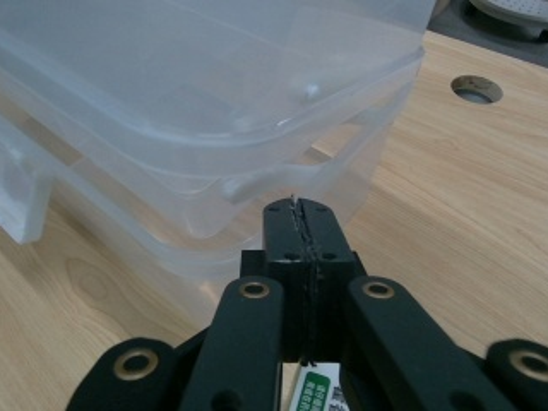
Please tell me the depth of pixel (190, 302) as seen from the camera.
0.240m
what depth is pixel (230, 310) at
0.066m
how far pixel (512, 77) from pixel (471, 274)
0.263m
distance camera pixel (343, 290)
0.082m
